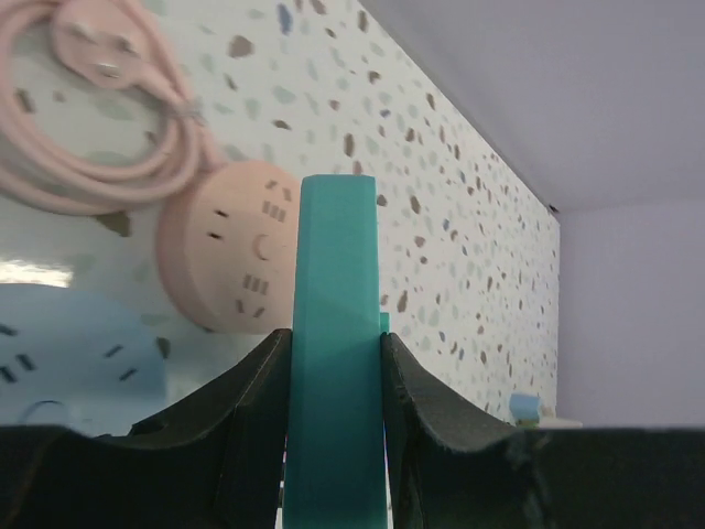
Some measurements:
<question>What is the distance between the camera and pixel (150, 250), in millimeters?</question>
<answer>222 millimeters</answer>
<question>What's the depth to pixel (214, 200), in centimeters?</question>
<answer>22.0 centimeters</answer>
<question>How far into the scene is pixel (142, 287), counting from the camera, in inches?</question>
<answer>8.6 inches</answer>
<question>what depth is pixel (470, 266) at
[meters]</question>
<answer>0.546 meters</answer>
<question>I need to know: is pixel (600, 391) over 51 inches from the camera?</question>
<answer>no</answer>
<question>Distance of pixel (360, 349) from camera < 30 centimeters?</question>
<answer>yes</answer>
